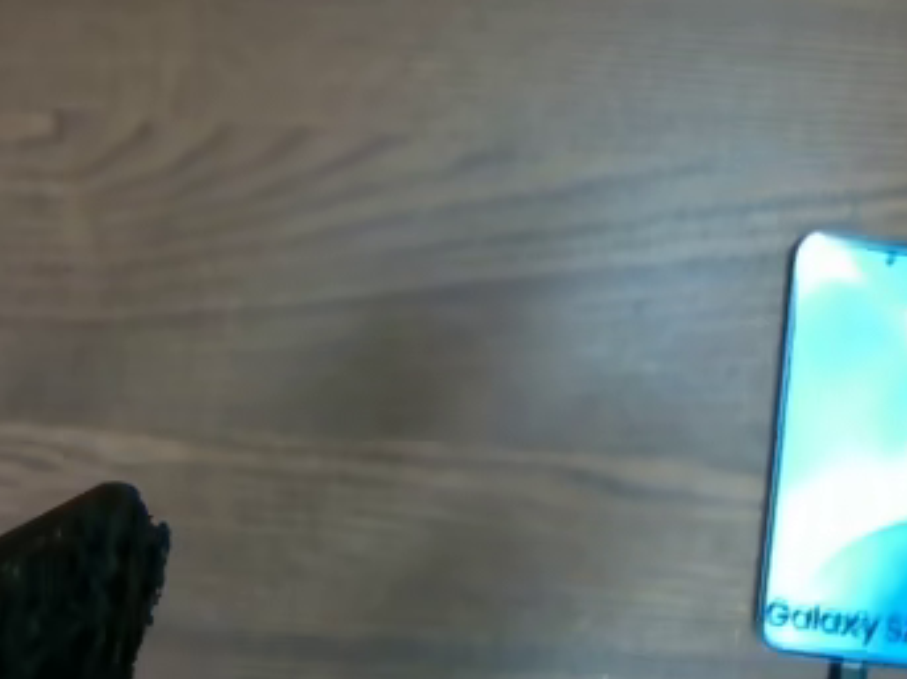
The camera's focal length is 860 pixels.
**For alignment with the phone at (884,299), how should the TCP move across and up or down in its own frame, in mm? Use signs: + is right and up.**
[123, -101]

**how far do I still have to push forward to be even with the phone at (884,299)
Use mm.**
222

